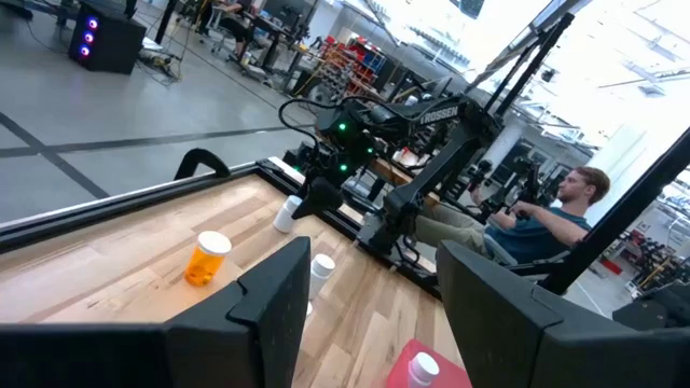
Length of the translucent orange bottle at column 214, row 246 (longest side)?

About 7.6 centimetres

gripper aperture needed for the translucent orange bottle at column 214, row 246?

About 4.0 centimetres

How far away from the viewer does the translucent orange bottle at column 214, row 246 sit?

About 46.4 centimetres

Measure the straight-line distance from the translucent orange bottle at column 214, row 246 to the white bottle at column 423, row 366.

About 32.6 centimetres

